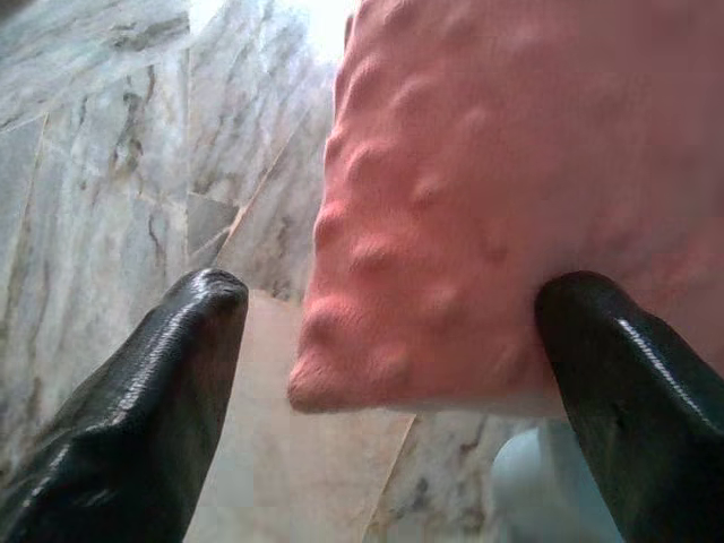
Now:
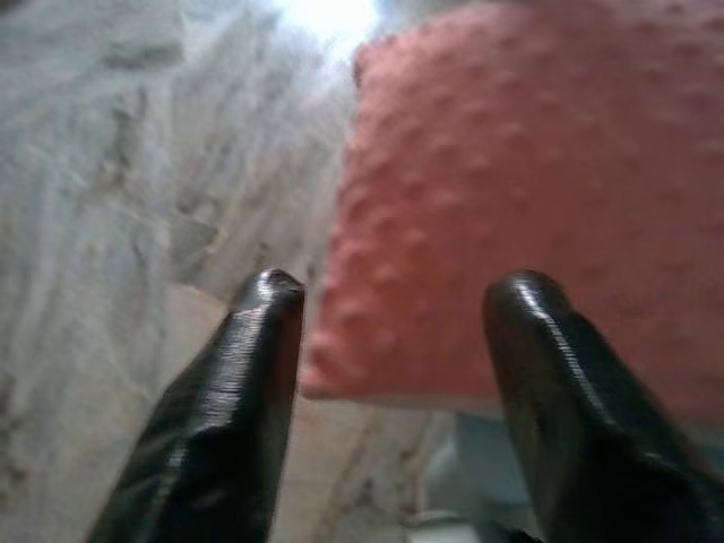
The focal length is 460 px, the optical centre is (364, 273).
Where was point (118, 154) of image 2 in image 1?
[129, 138]
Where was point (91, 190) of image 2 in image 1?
[105, 179]
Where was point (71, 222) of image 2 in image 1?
[88, 214]
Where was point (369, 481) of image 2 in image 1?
[423, 480]
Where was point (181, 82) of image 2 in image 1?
[189, 53]
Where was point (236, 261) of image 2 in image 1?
[258, 239]
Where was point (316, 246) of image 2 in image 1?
hidden
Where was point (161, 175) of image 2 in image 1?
[174, 155]
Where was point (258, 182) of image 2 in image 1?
[276, 151]
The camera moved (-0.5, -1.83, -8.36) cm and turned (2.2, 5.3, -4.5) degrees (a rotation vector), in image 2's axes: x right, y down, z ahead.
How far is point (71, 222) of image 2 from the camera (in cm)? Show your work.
In image 1: (88, 214)
Lens distortion: small
With the camera's turn undone = (88, 214) rotated by (-2.2, -5.3, 4.5) degrees = (34, 204)
Shift in x = 34 - 71 = -37 px
Pixels from centre = 34 - 364 = -330 px
Depth = (focal length * move right - pixels from centre * move ahead) / shift = (460 * (-0.5) - (-330) * (-8.36)) / (-37) = (-230 - 2758.8) / (-37) = -2988.8 / (-37) = 80.8 cm
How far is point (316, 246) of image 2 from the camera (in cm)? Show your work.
In image 1: hidden, so can't triangulate
Estimated depth ≈ 67.1 cm
